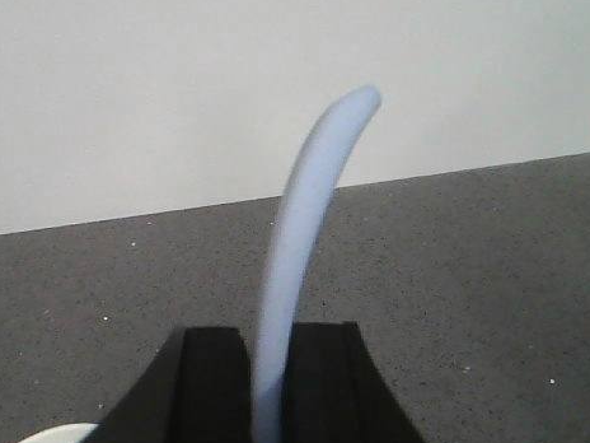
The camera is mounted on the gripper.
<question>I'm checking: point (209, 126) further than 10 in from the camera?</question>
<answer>yes</answer>
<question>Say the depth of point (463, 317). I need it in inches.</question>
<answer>about 20.7 in</answer>
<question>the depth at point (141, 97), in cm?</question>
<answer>about 61.0 cm</answer>
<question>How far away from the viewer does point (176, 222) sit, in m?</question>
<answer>about 0.665 m</answer>
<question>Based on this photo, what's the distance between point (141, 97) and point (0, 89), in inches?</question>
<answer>about 5.1 in</answer>
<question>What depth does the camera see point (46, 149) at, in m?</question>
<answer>about 0.625 m</answer>
